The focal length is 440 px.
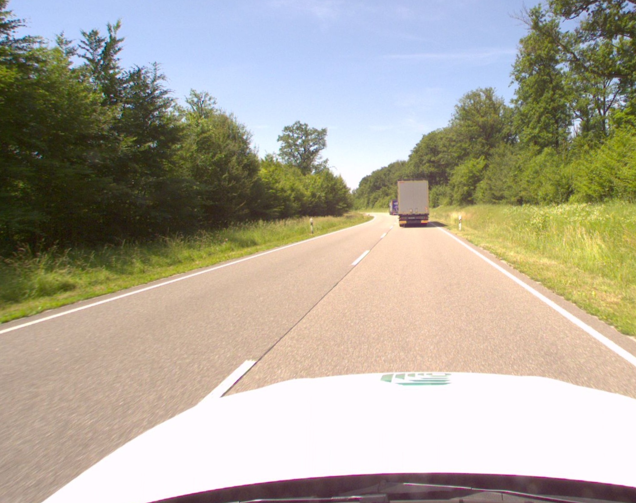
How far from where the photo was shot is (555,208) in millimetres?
22613

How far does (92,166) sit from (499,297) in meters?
17.0

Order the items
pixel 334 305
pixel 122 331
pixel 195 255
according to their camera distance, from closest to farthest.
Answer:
pixel 122 331
pixel 334 305
pixel 195 255

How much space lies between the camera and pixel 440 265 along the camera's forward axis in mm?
11317

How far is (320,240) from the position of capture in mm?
23121

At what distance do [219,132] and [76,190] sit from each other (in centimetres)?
1553

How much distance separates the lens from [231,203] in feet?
99.6

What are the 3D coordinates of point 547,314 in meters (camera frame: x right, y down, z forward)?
(3.19, 0.88, 5.69)

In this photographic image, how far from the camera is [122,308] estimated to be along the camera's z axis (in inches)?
319

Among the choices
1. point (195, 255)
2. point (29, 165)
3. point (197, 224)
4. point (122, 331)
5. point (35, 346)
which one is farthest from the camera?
point (197, 224)

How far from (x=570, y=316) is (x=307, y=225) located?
96.6 ft

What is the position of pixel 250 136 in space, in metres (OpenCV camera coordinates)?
(-4.75, -8.56, 33.87)

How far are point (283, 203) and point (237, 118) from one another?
974 cm

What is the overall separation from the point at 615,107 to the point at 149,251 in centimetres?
7476

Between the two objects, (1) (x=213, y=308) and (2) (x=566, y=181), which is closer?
(1) (x=213, y=308)

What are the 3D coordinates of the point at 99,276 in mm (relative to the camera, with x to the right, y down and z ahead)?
(-5362, 550, 12736)

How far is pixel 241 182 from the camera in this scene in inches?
1154

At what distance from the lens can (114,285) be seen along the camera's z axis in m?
10.8

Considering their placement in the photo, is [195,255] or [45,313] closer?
[45,313]

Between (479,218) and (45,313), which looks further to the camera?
(479,218)

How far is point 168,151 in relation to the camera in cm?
2189

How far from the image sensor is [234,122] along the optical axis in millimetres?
33777

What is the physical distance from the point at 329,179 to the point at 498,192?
3530cm
